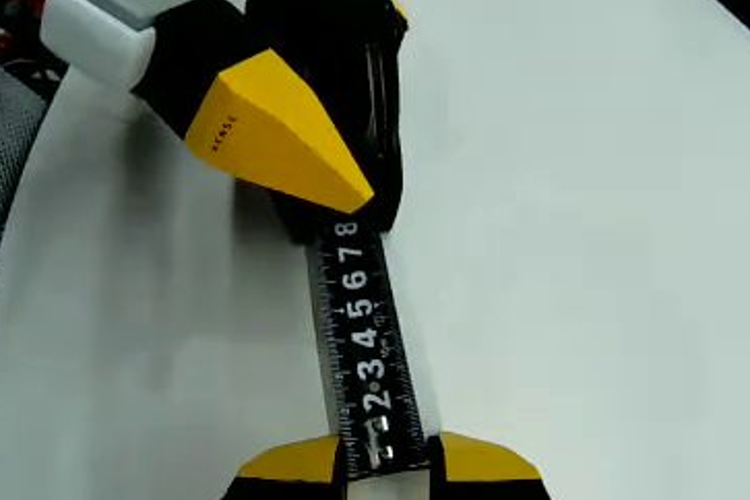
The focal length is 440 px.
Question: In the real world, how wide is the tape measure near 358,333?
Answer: Close to 2.3 cm.

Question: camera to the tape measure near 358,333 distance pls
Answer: The tape measure near 358,333 sits about 12.0 cm away.

